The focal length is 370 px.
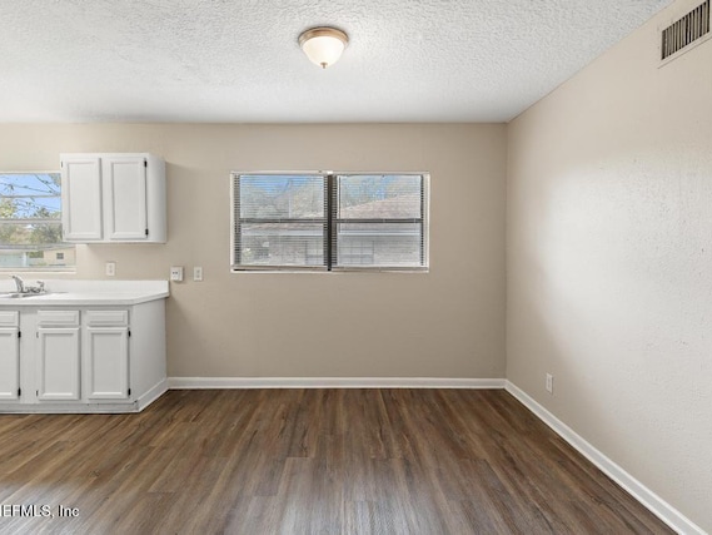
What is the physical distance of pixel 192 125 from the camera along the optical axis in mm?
3527

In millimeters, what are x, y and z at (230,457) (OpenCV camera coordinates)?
(-794, 1200, 2331)

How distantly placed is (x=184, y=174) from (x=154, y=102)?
2.32 feet

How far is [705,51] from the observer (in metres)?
1.74

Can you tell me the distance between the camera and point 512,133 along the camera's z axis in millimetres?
3548

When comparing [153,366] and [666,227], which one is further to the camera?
[153,366]

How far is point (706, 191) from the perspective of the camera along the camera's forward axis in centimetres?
174

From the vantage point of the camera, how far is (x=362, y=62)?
2.42 meters

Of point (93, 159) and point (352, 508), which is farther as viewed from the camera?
point (93, 159)

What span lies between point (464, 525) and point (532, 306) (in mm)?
1923

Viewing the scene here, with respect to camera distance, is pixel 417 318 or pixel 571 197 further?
pixel 417 318

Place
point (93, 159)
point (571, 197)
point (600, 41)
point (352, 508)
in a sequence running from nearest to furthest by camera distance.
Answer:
point (352, 508)
point (600, 41)
point (571, 197)
point (93, 159)

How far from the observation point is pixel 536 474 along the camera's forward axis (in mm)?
2243

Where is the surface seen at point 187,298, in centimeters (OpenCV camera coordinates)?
(-164, 30, 355)

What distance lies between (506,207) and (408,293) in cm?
125

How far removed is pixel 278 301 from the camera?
3.60 meters

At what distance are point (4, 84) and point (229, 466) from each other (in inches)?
124

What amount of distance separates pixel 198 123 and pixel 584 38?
10.2 ft

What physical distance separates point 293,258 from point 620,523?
9.56 feet

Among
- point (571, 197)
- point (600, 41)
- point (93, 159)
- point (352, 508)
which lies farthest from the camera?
point (93, 159)

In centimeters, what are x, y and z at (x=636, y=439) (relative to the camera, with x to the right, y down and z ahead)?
(151, 93, 210)

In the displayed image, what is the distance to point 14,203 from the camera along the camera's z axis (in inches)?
138

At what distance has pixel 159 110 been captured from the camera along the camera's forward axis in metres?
3.18
